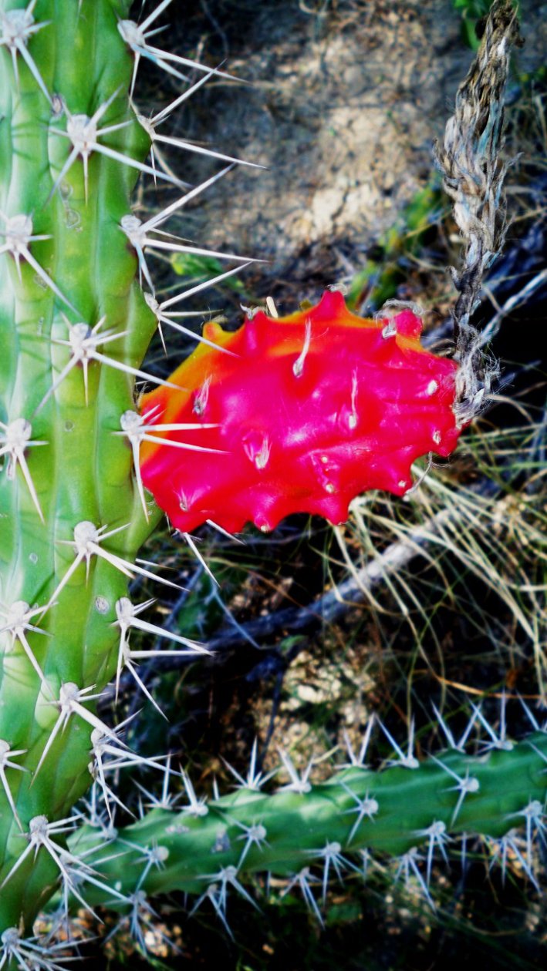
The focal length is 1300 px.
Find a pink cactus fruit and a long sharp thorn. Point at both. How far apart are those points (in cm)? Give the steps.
Pink cactus fruit: at (297, 417), depth ≈ 20.3 cm
Long sharp thorn: at (184, 200), depth ≈ 21.1 cm
Offset across the image ≈ 4.0 cm
Depth offset = 21.1 - 20.3 = 0.8 cm
Total distance = √(offset across the image² + depth offset²) = √(4.0² + 0.8²) = 4.1 cm
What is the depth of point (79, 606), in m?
0.212
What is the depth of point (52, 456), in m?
0.204
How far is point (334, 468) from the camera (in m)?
0.204
